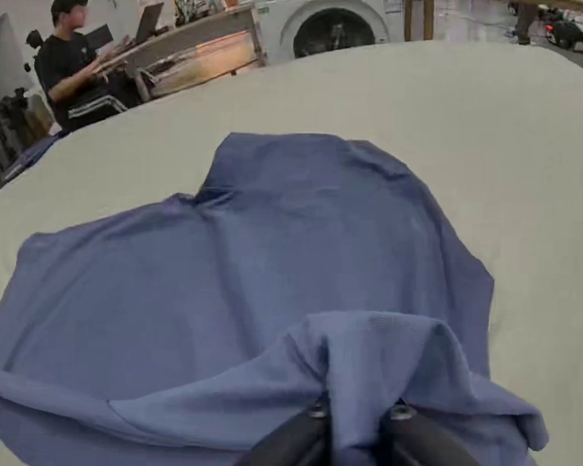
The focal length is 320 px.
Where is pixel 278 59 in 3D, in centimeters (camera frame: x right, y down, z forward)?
(-8.6, -76.1, 127.7)

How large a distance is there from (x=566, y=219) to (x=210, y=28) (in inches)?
62.49

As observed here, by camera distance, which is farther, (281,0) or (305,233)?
(281,0)

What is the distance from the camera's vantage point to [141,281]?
319mm

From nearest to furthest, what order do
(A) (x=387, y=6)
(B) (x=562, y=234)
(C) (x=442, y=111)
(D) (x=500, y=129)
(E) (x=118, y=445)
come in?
(E) (x=118, y=445), (B) (x=562, y=234), (D) (x=500, y=129), (C) (x=442, y=111), (A) (x=387, y=6)

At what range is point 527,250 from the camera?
21.6cm

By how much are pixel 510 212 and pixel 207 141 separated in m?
0.47

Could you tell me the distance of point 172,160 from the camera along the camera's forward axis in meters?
0.51

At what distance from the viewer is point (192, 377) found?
9.05 inches

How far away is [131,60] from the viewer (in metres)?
1.42

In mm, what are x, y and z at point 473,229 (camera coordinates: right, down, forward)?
(160, -5, 248)

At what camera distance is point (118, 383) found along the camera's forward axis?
24.5 cm

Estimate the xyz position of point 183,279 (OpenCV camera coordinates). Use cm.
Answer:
(-10.8, 4.4, 30.2)

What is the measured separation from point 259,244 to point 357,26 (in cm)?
125.0

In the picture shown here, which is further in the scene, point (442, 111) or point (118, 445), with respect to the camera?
point (442, 111)

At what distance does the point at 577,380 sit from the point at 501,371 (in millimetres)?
59

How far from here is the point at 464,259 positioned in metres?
0.21

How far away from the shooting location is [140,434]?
0.531ft

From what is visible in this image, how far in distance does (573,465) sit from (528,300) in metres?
0.13

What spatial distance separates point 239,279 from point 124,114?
95.0cm

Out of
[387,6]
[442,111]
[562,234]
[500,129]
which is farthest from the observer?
[387,6]

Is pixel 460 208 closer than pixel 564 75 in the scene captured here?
Yes

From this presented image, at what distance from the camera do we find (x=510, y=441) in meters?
0.10
